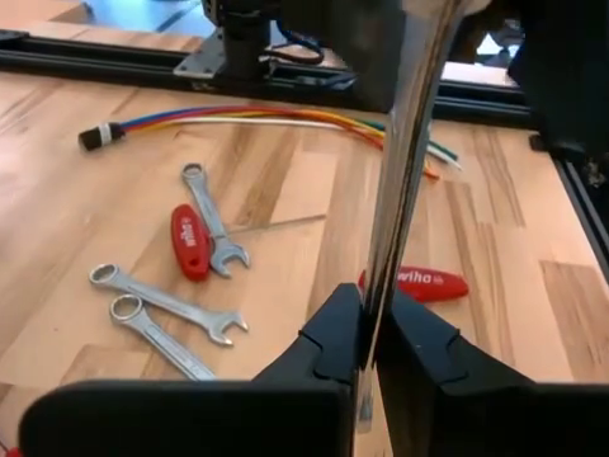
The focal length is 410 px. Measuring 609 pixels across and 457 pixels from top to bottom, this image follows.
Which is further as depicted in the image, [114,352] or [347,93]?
[347,93]

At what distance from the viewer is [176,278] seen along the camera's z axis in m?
0.31

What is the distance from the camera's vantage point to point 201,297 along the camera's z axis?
299 millimetres

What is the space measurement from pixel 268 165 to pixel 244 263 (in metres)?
0.13

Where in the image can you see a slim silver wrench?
(405, 151)

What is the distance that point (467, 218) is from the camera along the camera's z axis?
363mm

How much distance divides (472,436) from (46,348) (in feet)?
0.96

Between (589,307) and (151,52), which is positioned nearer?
(589,307)

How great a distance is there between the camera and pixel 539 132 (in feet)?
1.52

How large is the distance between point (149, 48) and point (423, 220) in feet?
1.48

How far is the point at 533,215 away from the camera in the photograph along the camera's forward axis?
366 mm

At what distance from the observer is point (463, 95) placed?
50.3 cm

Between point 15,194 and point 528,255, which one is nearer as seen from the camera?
point 528,255

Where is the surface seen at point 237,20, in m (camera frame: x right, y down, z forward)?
(-0.074, -0.232, 0.464)

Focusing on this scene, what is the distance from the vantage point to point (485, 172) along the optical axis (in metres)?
0.42

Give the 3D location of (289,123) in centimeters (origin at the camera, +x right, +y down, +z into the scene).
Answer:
(-1.6, -11.9, 47.1)

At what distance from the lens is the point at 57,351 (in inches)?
10.51

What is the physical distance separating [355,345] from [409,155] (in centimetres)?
3.5
